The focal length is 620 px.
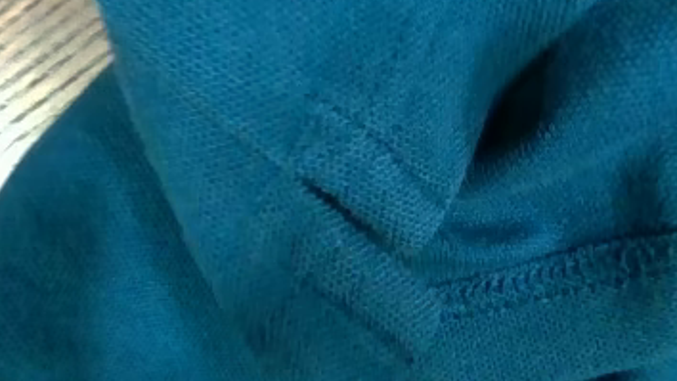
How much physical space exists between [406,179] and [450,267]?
0.02 metres

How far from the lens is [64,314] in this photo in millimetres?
112

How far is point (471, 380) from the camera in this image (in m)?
0.11

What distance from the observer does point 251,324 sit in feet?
0.33

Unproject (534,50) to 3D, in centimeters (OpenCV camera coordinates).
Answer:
(2.9, -2.0, 9.1)

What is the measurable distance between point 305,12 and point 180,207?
3.5 centimetres

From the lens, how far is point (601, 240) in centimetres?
10.4

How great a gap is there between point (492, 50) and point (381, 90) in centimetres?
1.8

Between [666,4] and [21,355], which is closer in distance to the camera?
[666,4]

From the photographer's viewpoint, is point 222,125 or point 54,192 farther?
point 54,192

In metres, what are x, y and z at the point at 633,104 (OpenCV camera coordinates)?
(0.043, -0.012, 0.090)

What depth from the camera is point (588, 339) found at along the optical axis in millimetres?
104

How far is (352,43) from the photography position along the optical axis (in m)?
0.09

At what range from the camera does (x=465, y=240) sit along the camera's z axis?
0.335 feet

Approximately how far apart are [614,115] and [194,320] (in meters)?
0.08

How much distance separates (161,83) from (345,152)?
2.7 cm

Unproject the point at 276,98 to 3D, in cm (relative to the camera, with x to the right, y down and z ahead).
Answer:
(-0.9, -1.3, 8.7)

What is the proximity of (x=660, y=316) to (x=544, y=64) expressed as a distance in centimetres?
4.7

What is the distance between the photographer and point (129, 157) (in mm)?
110

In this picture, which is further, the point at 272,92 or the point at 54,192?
the point at 54,192

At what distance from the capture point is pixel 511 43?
9.1cm
